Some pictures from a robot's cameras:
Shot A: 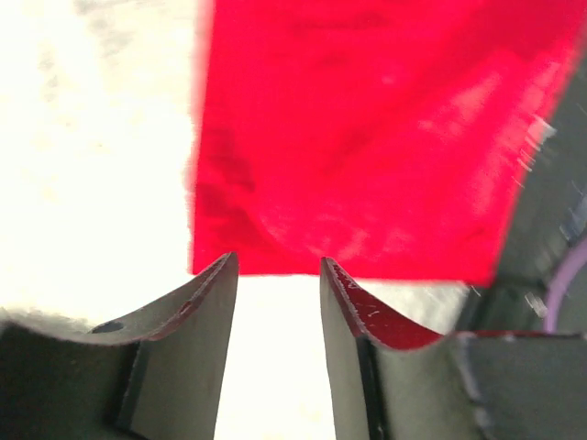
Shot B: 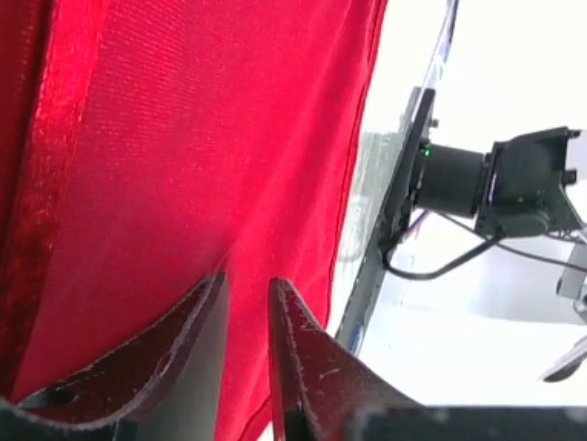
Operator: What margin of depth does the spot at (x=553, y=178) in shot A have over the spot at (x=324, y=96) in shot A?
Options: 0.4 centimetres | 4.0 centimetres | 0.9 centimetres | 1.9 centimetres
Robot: 4.0 centimetres
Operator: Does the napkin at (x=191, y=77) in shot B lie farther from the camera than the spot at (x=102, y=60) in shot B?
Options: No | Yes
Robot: Yes
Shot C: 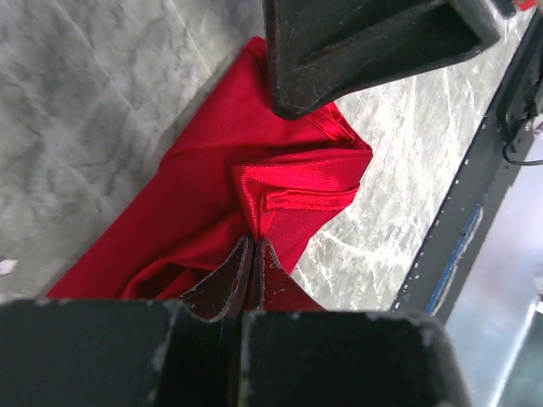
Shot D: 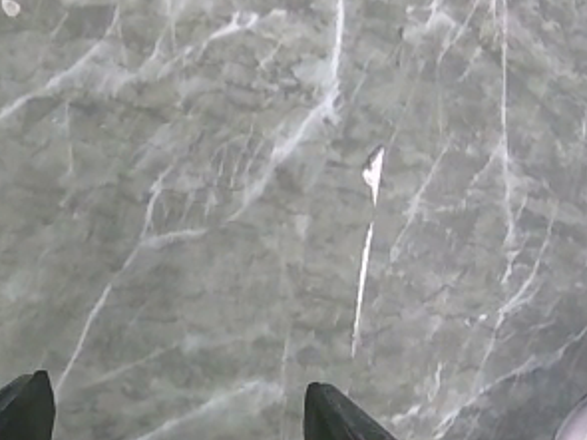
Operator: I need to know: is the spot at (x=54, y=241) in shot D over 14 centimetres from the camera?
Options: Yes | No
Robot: Yes
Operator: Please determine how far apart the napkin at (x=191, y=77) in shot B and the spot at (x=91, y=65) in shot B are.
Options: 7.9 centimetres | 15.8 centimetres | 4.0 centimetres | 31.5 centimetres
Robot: 4.0 centimetres
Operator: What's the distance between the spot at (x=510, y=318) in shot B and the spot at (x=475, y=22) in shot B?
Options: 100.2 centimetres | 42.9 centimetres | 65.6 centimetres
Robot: 65.6 centimetres
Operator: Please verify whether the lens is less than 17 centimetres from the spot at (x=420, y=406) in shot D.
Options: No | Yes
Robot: No
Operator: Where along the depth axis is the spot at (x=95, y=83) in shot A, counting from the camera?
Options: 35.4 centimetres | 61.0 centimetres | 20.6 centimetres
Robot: 20.6 centimetres
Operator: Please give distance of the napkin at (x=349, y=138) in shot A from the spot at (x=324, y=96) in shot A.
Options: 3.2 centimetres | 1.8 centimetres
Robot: 3.2 centimetres
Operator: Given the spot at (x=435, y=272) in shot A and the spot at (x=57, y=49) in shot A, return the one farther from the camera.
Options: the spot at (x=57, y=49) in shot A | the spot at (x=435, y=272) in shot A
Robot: the spot at (x=435, y=272) in shot A
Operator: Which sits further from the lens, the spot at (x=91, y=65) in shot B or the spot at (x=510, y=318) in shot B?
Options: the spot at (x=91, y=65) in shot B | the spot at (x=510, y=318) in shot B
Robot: the spot at (x=510, y=318) in shot B
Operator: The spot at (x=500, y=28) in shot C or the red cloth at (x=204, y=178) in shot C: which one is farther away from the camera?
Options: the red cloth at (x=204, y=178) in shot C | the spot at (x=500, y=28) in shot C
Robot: the red cloth at (x=204, y=178) in shot C
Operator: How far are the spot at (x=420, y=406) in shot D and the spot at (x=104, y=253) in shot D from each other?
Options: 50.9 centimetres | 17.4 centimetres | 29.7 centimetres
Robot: 17.4 centimetres
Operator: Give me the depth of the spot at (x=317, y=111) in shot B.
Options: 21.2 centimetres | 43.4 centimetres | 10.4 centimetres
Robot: 21.2 centimetres
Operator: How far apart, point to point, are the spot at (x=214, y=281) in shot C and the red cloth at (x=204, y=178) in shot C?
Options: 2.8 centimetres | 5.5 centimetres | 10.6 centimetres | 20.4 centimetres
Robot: 5.5 centimetres
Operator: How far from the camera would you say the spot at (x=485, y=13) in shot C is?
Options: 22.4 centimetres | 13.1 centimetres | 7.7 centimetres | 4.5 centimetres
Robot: 7.7 centimetres
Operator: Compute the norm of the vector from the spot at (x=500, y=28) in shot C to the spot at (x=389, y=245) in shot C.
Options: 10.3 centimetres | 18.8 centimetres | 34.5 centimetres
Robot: 18.8 centimetres
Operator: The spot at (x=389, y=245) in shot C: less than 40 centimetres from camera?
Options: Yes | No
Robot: Yes
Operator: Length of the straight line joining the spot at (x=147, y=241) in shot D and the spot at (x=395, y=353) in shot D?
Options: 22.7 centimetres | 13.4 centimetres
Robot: 13.4 centimetres
